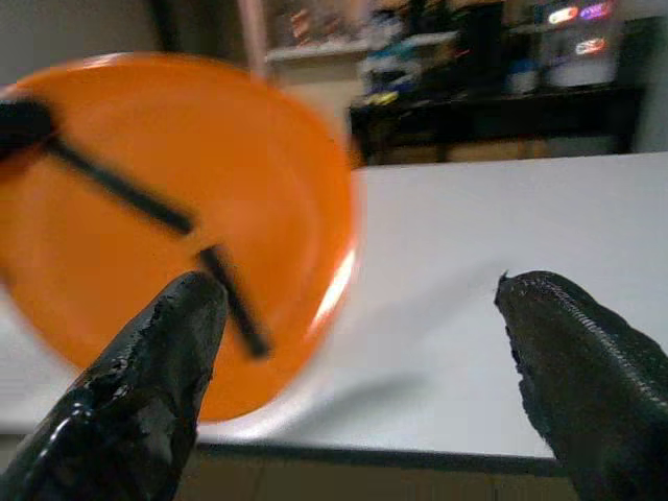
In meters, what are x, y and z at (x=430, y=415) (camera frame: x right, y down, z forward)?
(0.062, 0.108, 0.266)

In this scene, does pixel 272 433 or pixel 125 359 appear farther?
pixel 272 433

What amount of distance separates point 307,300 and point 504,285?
19.2 centimetres

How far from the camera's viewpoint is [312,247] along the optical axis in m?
0.280

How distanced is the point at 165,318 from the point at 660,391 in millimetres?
79

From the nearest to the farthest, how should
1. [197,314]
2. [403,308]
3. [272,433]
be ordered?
[197,314]
[272,433]
[403,308]

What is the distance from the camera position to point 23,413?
284 millimetres

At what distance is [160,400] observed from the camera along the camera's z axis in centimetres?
6.5

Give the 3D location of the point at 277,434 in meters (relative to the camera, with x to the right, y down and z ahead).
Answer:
(-0.035, 0.118, 0.263)

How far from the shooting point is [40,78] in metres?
0.226

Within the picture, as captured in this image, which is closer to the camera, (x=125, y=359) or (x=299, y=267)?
(x=125, y=359)

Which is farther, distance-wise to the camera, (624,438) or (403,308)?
(403,308)

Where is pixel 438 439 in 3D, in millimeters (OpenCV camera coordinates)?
(63, 116, 250)

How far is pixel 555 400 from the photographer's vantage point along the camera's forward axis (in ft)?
0.254

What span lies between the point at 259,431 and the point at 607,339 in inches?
9.38

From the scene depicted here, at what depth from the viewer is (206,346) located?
85 mm

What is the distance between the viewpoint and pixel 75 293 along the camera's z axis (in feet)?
0.713

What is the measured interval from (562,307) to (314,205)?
0.213 meters

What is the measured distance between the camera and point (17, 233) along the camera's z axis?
0.222 meters

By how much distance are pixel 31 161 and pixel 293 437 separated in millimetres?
218

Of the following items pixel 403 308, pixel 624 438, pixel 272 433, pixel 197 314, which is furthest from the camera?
pixel 403 308

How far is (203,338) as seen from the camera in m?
0.084

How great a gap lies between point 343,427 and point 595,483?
0.212m
